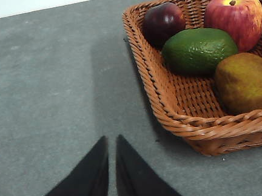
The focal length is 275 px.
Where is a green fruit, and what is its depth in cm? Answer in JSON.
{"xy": [199, 50], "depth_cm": 30.7}
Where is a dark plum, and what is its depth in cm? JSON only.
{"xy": [162, 23], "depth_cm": 37.9}
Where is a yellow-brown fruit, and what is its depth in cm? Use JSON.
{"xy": [250, 83], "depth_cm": 24.6}
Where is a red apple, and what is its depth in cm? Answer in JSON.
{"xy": [235, 17], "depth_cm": 32.6}
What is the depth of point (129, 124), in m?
0.30
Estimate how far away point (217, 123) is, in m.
0.20
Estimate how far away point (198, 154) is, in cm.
25.5
